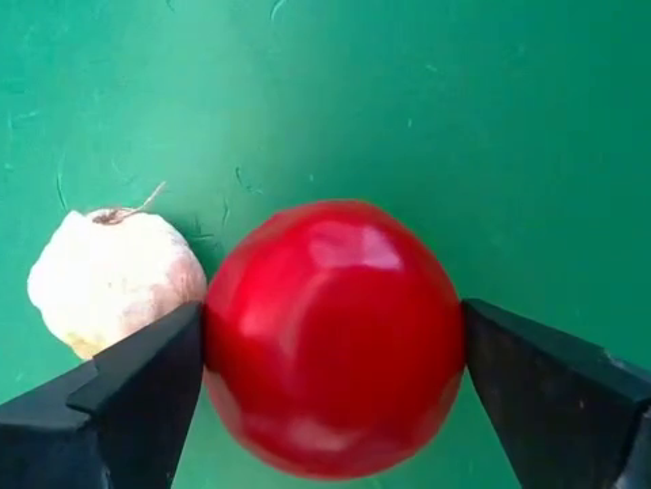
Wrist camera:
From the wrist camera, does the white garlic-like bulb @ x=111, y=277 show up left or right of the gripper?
Left
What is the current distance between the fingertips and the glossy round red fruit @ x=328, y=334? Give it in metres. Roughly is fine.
0.02 m
